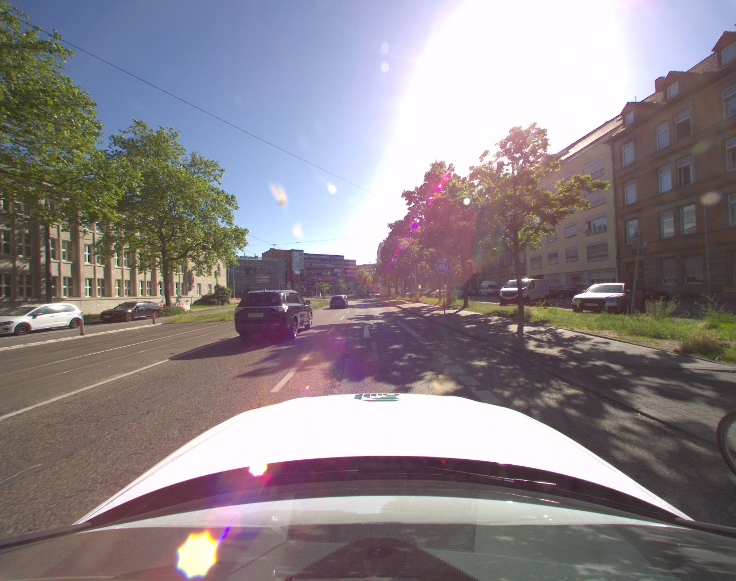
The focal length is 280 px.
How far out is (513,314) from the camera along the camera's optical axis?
12.9m

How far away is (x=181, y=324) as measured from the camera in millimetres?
16886

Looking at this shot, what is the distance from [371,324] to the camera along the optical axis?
46.1ft

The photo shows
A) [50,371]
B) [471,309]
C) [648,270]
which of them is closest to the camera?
[50,371]

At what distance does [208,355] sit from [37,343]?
427 inches

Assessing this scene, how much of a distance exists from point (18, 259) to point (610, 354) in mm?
38912

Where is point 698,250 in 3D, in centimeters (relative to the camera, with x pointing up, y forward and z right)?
(267, 1967, 2323)

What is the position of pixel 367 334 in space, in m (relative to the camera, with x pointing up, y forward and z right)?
(-1.67, 10.27, -0.22)

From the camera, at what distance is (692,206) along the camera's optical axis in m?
20.1

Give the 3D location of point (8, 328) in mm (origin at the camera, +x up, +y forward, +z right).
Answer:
(-2004, 14049, -18617)

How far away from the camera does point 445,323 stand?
12449 millimetres

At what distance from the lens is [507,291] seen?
20.0 meters

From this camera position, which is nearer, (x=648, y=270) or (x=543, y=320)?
(x=543, y=320)

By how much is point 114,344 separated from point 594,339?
51.9 ft

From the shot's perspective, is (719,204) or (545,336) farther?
(719,204)

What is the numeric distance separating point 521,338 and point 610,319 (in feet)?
13.5

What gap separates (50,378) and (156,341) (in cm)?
485

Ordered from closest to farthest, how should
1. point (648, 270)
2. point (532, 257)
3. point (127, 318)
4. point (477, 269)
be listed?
point (127, 318)
point (648, 270)
point (532, 257)
point (477, 269)

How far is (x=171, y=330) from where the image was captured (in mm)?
14190

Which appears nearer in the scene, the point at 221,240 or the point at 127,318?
the point at 127,318

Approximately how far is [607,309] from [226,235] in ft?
98.3

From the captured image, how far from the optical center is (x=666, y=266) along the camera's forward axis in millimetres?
21988

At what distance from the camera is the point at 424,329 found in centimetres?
1146
